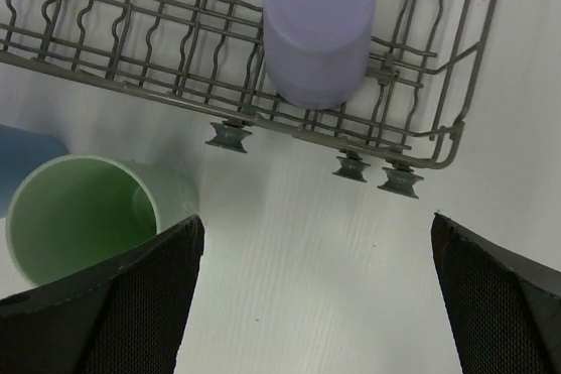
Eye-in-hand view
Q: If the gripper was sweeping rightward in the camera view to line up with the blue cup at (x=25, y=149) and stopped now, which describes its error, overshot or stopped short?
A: Overshot.
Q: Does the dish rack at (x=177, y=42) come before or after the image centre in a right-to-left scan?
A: After.
